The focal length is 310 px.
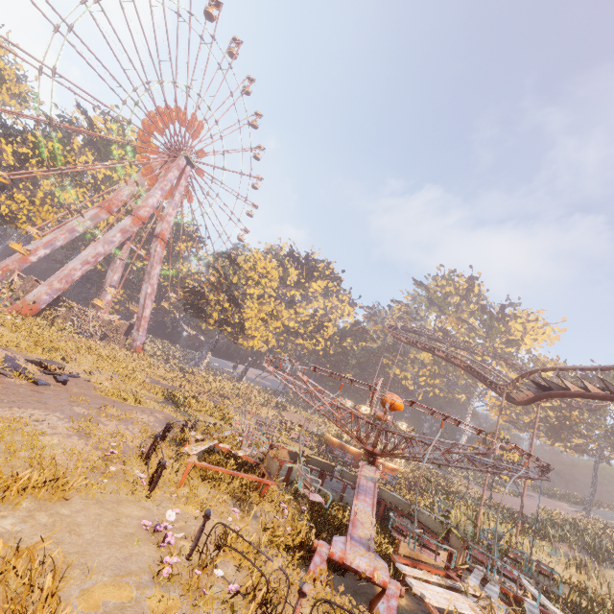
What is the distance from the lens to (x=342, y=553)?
20.4 ft

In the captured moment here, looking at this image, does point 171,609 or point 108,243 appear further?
point 108,243

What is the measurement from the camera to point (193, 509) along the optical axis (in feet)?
22.6

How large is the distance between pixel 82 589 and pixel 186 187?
5177cm

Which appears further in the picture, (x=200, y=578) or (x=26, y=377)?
(x=26, y=377)

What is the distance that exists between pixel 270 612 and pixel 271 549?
1.87m

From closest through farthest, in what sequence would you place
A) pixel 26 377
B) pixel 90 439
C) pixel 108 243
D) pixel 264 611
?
pixel 264 611 → pixel 90 439 → pixel 26 377 → pixel 108 243

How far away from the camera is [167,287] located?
70.2 m

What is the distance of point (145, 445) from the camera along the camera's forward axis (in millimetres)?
9133

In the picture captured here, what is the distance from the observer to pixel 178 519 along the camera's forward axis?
6.21 metres

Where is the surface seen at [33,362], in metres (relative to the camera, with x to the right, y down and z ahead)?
(-13.07, 2.63, 14.65)

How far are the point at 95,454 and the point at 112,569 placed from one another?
3.78 metres

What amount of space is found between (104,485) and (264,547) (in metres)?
3.57

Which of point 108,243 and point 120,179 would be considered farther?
point 120,179

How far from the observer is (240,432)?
10.7 m

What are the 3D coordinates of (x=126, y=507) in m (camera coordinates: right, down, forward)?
(-3.43, 3.81, 5.82)

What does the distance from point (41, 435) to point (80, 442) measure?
32.1 inches

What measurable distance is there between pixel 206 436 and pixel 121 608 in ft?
23.5

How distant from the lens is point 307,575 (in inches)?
242

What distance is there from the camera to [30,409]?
30.3 feet

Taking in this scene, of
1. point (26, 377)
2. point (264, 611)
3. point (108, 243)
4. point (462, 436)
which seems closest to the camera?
point (264, 611)

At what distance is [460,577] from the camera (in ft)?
27.6

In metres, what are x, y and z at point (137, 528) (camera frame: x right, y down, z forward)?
(-2.97, 3.87, 5.38)
